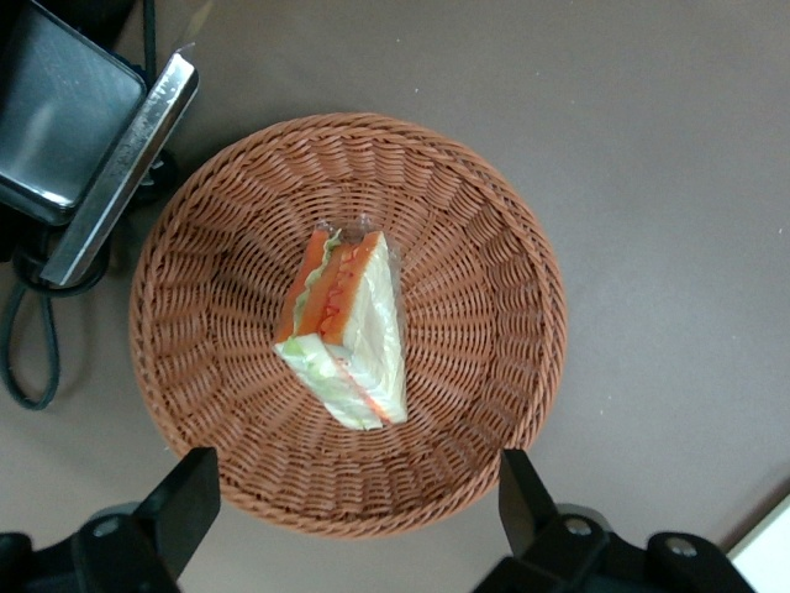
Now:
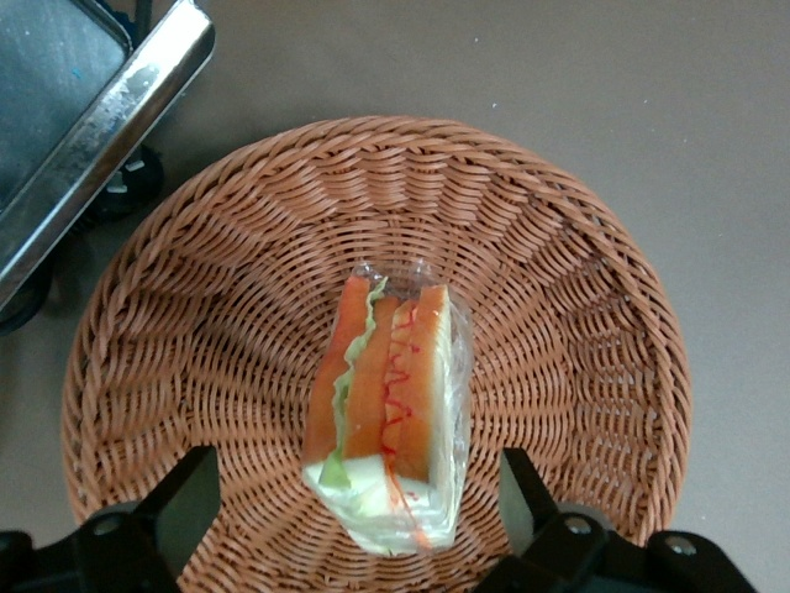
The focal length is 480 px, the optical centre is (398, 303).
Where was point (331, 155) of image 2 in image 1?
[289, 145]
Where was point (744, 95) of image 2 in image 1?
[618, 61]
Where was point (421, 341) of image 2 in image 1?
[355, 269]
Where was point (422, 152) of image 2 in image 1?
[352, 137]
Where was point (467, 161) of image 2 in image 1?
[384, 141]
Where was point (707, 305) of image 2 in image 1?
[601, 232]
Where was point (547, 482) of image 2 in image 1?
[479, 374]
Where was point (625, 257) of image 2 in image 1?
[508, 200]
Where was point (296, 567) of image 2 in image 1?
[301, 444]
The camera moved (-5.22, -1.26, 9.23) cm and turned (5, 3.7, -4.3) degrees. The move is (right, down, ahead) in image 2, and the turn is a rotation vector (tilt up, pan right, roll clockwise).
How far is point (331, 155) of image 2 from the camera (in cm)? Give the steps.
In image 1: (289, 145)
Lens distortion: small
With the camera's turn undone = (289, 145) rotated by (-5, -3.7, 4.3) degrees = (270, 179)
Disparity in x = 270 - 331 = -61 px
Pixels from centre = 270 - 398 = -128 px
Depth = (focal length * move right - pixels from centre * move ahead) / disparity = (480 * (-5.22) - (-128) * 9.23) / (-61) = (-2505.6 - (-1181.44)) / (-61) = -1324.16 / (-61) = 21.7 cm
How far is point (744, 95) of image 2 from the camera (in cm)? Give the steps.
In image 1: (618, 61)
Lens distortion: small
With the camera's turn undone = (618, 61) rotated by (-5, -3.7, 4.3) degrees = (589, 132)
Disparity in x = 589 - 744 = -155 px
Pixels from centre = 589 - 398 = 191 px
Depth = (focal length * move right - pixels from centre * move ahead) / disparity = (480 * (-5.22) - 191 * 9.23) / (-155) = (-2505.6 - 1762.93) / (-155) = -4268.53 / (-155) = 27.5 cm
